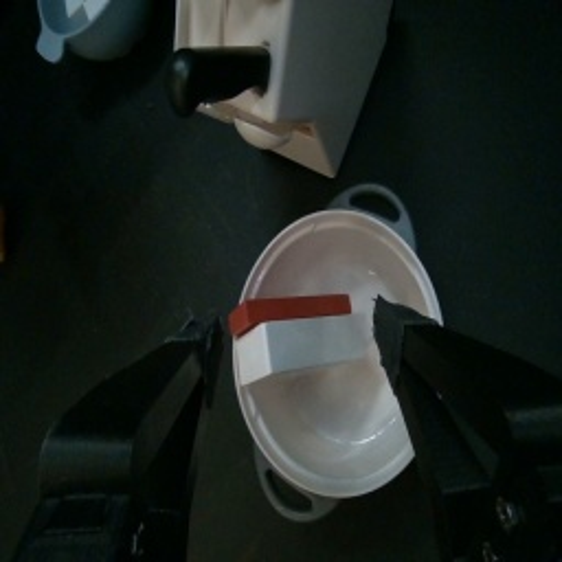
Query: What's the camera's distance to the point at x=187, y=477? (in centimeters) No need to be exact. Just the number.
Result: 11
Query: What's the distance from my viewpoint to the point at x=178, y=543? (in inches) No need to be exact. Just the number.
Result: 4
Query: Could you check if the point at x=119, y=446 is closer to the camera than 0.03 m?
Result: No.
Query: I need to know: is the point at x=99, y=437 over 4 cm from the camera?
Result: Yes.
